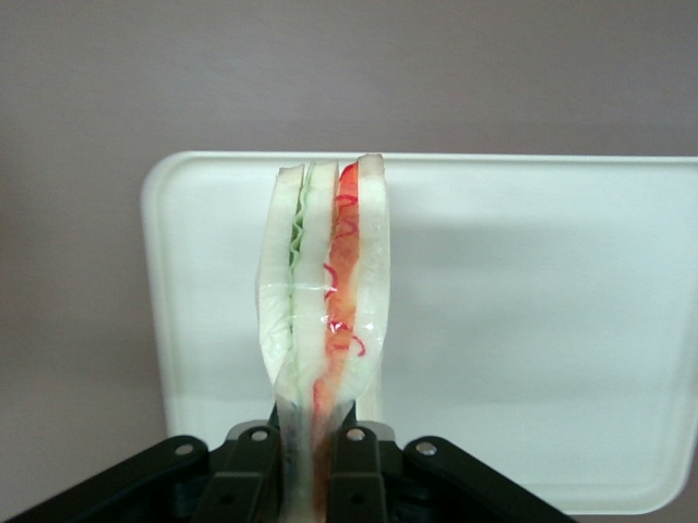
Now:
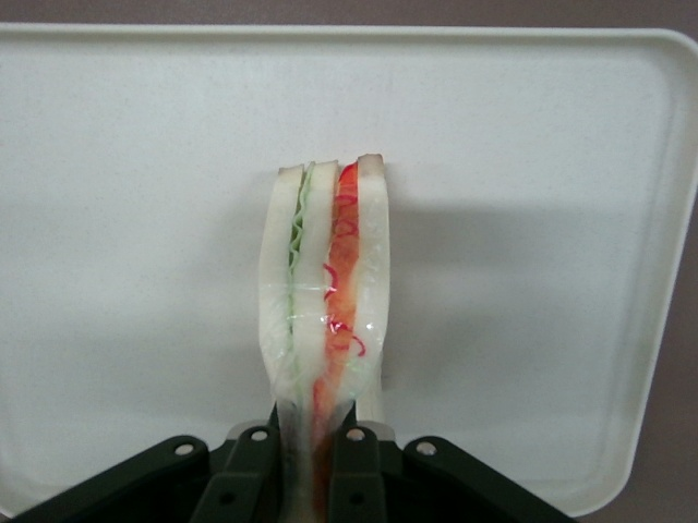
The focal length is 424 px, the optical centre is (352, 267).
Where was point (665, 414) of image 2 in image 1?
out of view
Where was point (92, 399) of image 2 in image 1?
hidden
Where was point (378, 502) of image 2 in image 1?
on the gripper
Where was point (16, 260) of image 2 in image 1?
[235, 312]
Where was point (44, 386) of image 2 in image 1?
[239, 406]
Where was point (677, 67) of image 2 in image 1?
out of view
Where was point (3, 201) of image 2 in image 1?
[232, 268]
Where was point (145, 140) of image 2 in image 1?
hidden
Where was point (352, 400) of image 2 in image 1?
moved
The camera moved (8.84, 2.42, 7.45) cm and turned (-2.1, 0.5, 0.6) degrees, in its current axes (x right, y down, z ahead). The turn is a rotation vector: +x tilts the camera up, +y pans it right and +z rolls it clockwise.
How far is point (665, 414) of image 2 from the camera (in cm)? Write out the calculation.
Same point in image 1: out of view, so can't triangulate
Depth by eye ≈ 24.7 cm
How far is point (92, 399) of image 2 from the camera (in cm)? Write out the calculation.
Same point in image 1: hidden, so can't triangulate
Depth by eye ≈ 23.6 cm
